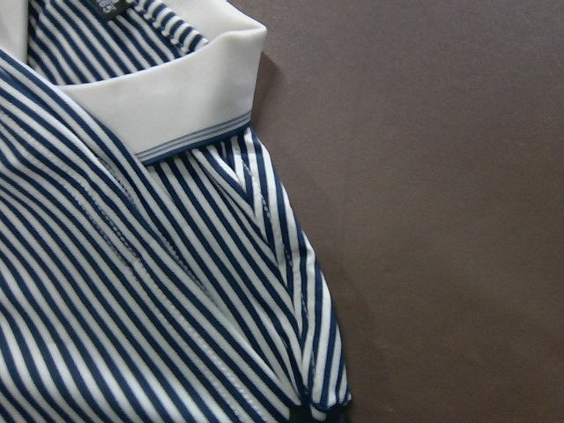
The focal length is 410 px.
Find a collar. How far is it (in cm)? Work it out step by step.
Location: (179, 105)
Edge pixels: (116, 133), (258, 23)
Apparent size = √((258 − 116)² + (133 − 23)²) = 180 px
Actual size ≈ 7.7 cm
Depth = focal length × actual size / apparent size = 410 × 7.7 / 180 = 17.5 cm
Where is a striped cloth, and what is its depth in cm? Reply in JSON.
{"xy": [165, 297], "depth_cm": 16.3}
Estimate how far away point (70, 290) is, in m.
0.171
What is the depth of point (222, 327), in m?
0.159
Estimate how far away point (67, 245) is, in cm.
17.3
